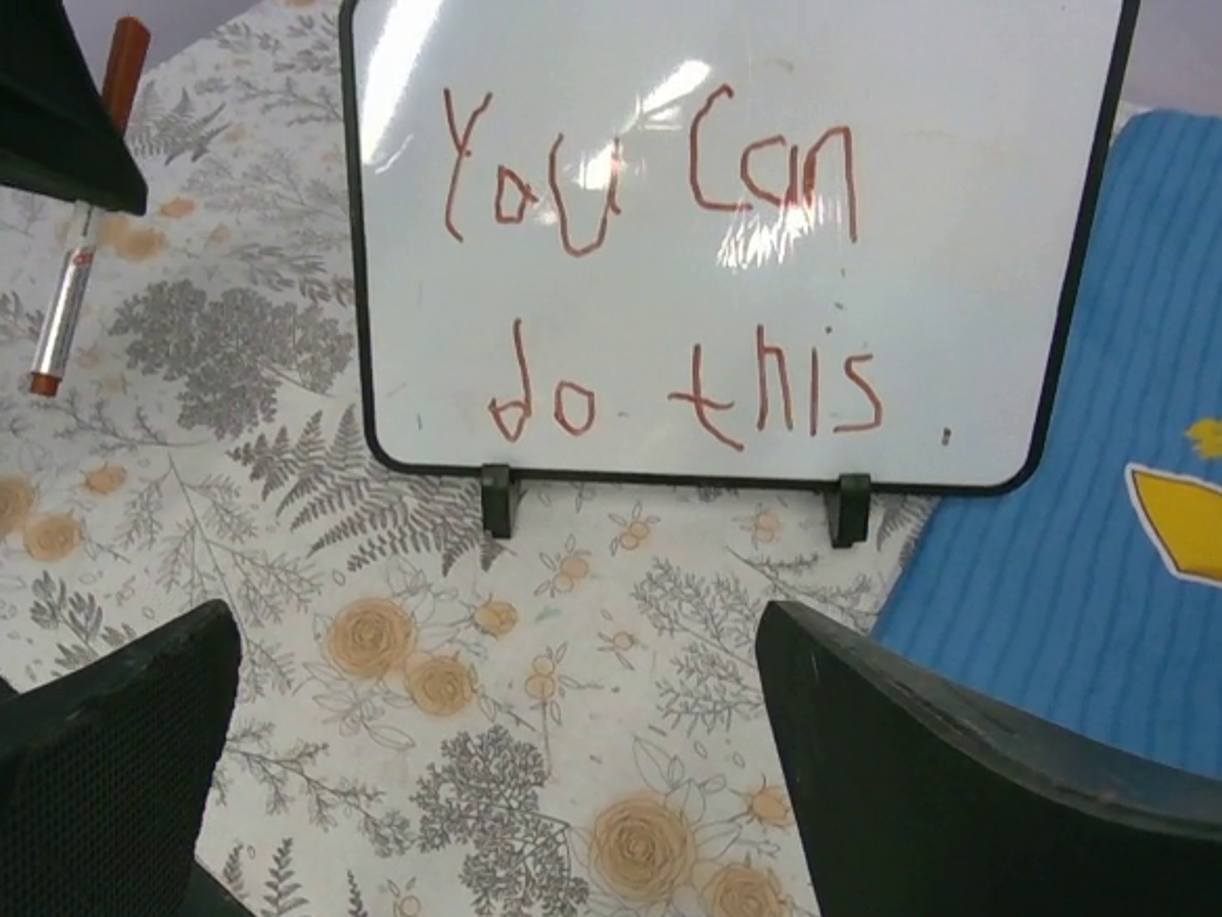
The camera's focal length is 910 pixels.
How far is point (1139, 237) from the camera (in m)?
0.499
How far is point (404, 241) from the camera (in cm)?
39.0
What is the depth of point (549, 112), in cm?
36.3
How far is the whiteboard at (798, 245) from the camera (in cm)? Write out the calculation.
Physical size ~ 29.6 cm
Opposite edges: (354, 245), (1082, 245)
Size in pixels = 1082 - 354 = 728 px
Distance = focal length * physical size / size in pixels = 910 * 29.6 / 728 = 37.0 cm
